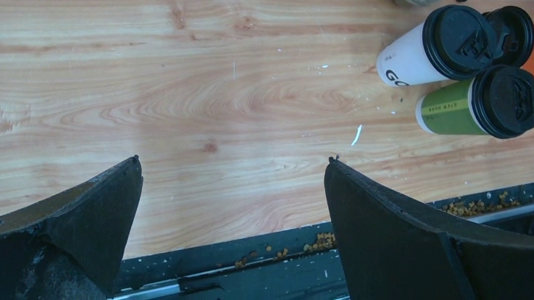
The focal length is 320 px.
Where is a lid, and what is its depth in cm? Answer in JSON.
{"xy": [513, 93], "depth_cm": 36.9}
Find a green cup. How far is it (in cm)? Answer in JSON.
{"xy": [486, 105], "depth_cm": 36.3}
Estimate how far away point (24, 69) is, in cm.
35.2
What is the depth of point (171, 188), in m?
0.379
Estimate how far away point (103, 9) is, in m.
0.379
